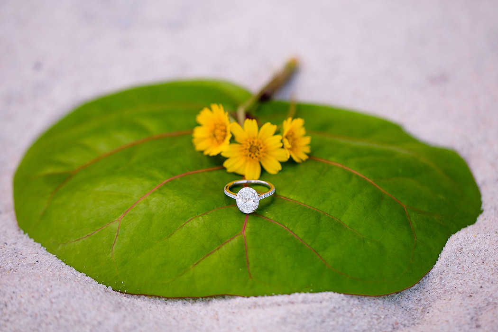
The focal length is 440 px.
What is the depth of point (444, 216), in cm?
17.9
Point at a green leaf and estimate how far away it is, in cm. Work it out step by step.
Location: (198, 231)
Edges: (13, 185), (477, 213)
Size in the image = √((477 − 13)² + (213 − 185)²) = 465 px
Physical size ≈ 18.7 cm
Distance = focal length × physical size / size in the image = 440 × 18.7 / 465 = 17.7 cm
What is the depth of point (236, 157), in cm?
18.2
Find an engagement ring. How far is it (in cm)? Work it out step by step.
Location: (248, 194)
Edges: (225, 194), (274, 191)
Size in the image = √((274 − 225)² + (194 − 191)²) = 49 px
Physical size ≈ 1.9 cm
Distance = focal length × physical size / size in the image = 440 × 1.9 / 49 = 17.1 cm
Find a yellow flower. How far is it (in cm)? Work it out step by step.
Location: (254, 150)
Edges: (221, 154), (281, 144)
Size in the image = √((281 − 221)² + (154 − 144)²) = 61 px
Physical size ≈ 2.5 cm
Distance = focal length × physical size / size in the image = 440 × 2.5 / 61 = 18.0 cm
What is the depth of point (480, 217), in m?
0.18
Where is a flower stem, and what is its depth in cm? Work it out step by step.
Location: (267, 89)
Edges: (237, 119), (297, 61)
Size in the image = √((297 − 237)² + (119 − 61)²) = 83 px
Physical size ≈ 4.5 cm
Distance = focal length × physical size / size in the image = 440 × 4.5 / 83 = 23.9 cm
